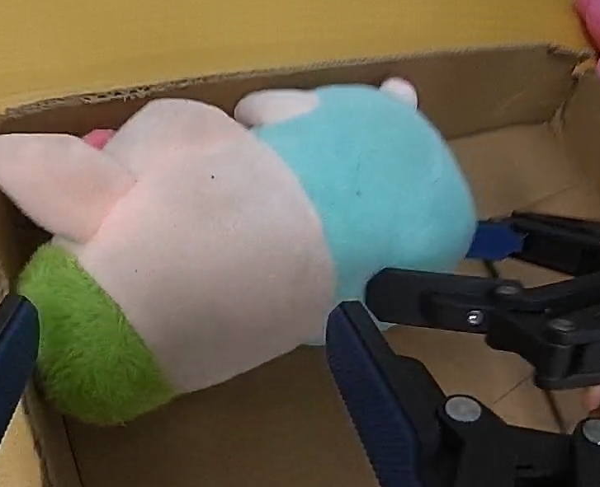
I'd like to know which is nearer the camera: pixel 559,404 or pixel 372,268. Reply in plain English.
The nearer one is pixel 372,268.
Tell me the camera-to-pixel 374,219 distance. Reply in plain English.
Looks like 16.5 centimeters.
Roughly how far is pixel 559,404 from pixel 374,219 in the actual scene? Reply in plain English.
Straight line: 20.0 centimeters.
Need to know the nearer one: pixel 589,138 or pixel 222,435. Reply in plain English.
Pretty sure it's pixel 222,435.
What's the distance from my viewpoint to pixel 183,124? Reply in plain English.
That's 14.9 centimeters.
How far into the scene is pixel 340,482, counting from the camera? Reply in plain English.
Close to 20.4 centimeters.
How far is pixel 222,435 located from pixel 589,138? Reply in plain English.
About 36.7 centimeters apart.
